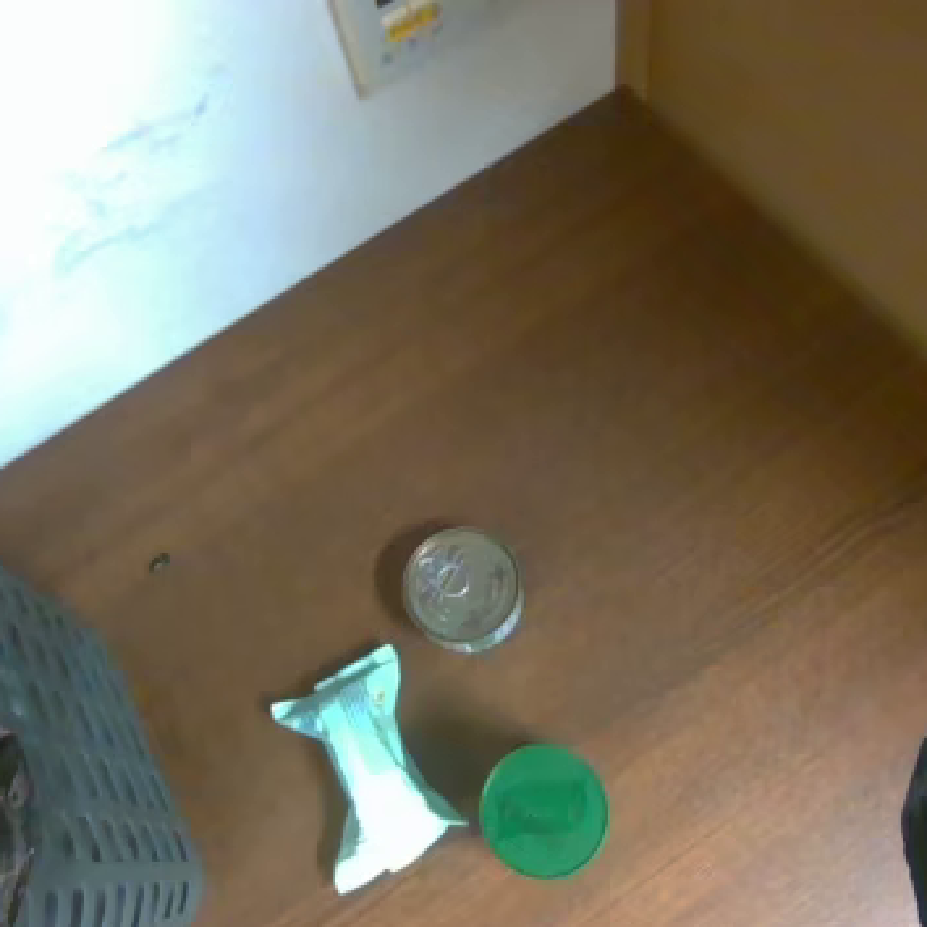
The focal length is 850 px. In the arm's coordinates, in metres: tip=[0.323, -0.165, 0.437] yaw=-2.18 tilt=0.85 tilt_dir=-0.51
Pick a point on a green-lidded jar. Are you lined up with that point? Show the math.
Green-lidded jar: at (545, 797)
Spot straight below the gripper: (558, 830)
Offset right in the image ~ -0.006 m
Offset up in the image ~ 0.016 m
Image right, in the arm's axes = (cos(yaw), sin(yaw)) = (cos(-2.18), sin(-2.18)) = (-0.572, -0.820)
Image up, in the arm's axes = (-sin(yaw), cos(yaw)) = (0.820, -0.572)
Move = offset right * image right + offset up * image up = -0.006 * (-0.572, -0.820) + 0.016 * (0.820, -0.572) = (0.017, -0.004) m
Target = tip + move = (0.323, -0.165) + (0.017, -0.004) = (0.340, -0.169) m
Length of the move = sqrt(0.017**2 + (-0.004)**2) = 0.017 m
Lined up (within 0.02 m)? 0.017 < 0.02, so yes
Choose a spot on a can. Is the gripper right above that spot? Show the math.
Can: at (464, 587)
Spot straight below the gripper: (558, 830)
Offset right in the image ~ -0.057 m
Offset up in the image ~ 0.142 m
Image right, in the arm's axes = (cos(yaw), sin(yaw)) = (cos(-2.18), sin(-2.18)) = (-0.572, -0.820)
Image up, in the arm's axes = (-sin(yaw), cos(yaw)) = (0.820, -0.572)
Move = offset right * image right + offset up * image up = -0.057 * (-0.572, -0.820) + 0.142 * (0.820, -0.572) = (0.149, -0.034) m
Target = tip + move = (0.323, -0.165) + (0.149, -0.034) = (0.472, -0.199) m
Length of the move = sqrt(0.149**2 + (-0.034)**2) = 0.153 m
Lined up (within 0.02 m)? 0.153 >= 0.02, so no
